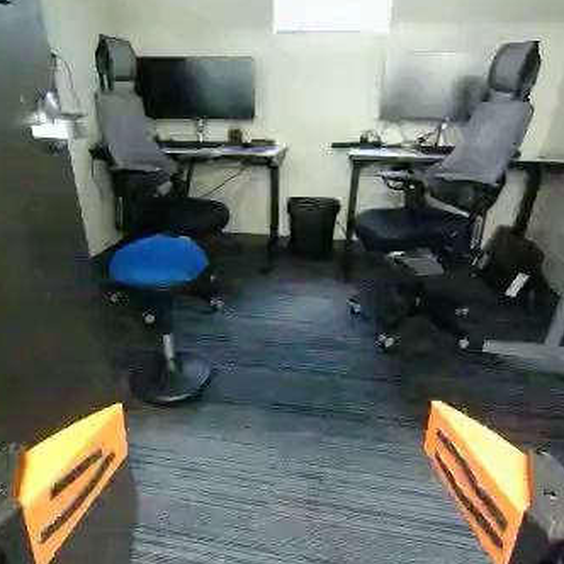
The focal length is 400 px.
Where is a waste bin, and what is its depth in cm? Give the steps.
Position in the image: (313, 216)
Endpoints: (291, 228), (333, 228)
Apparent span = 333 - 291 = 42 px
True span ≈ 30.5 cm
Distance = focal length · true span / apparent span = 400 · 30.5 / 42 = 290.5 cm
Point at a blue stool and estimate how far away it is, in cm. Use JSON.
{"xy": [155, 267], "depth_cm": 130.0}
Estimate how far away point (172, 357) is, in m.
1.582
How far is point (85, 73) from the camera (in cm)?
247.3
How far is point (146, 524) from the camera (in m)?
1.104
